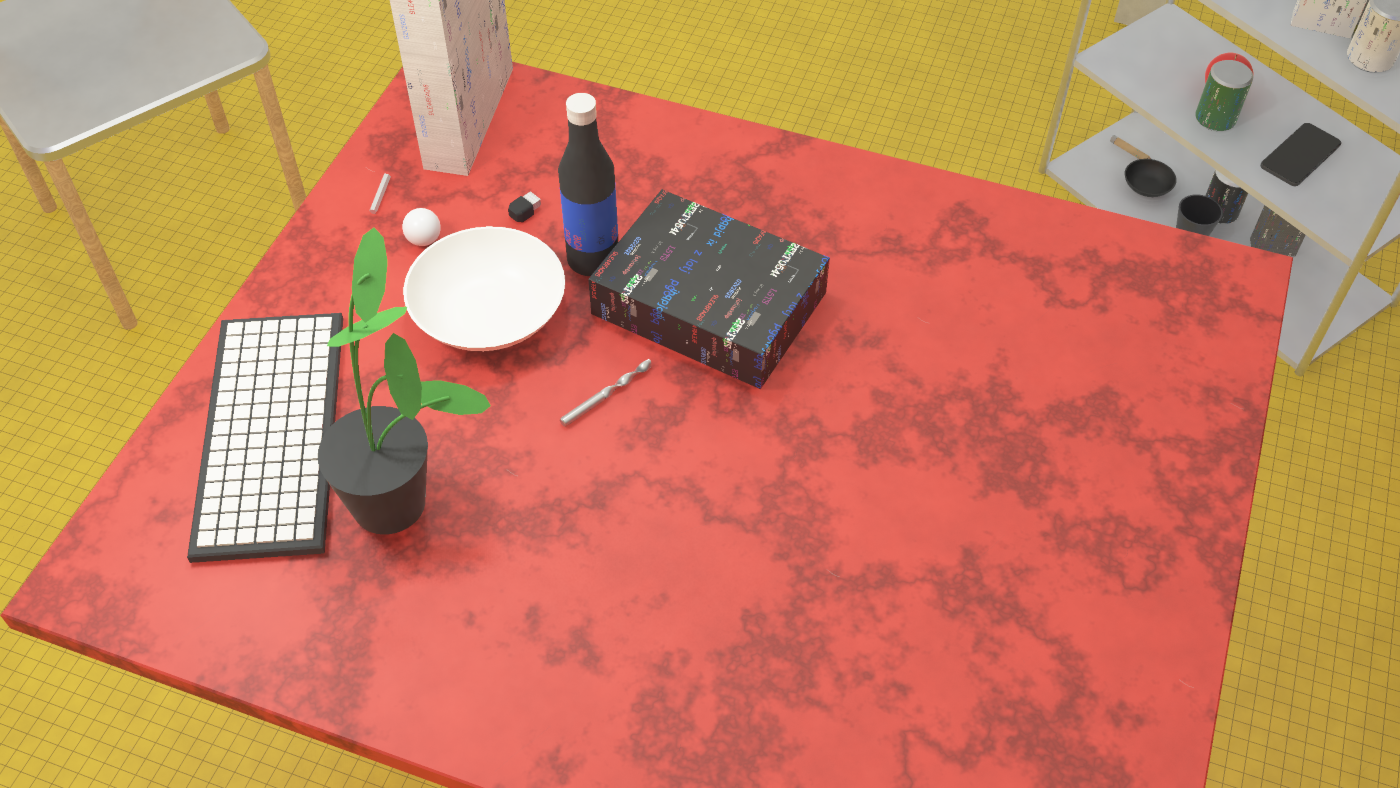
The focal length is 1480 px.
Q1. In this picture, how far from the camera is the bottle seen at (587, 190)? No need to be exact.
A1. Approximately 1.6 meters.

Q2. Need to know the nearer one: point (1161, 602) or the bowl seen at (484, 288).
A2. Point (1161, 602).

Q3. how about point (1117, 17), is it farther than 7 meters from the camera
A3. No.

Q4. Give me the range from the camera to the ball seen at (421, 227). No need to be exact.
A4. Approximately 1.7 meters.

